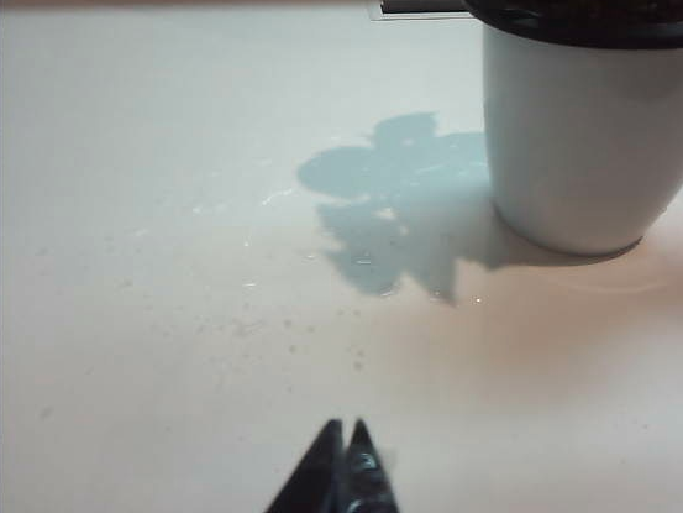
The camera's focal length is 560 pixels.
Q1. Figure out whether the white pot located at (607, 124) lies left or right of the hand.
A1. right

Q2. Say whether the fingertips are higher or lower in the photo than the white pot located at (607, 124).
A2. lower

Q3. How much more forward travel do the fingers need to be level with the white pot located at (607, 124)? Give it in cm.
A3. 16.5

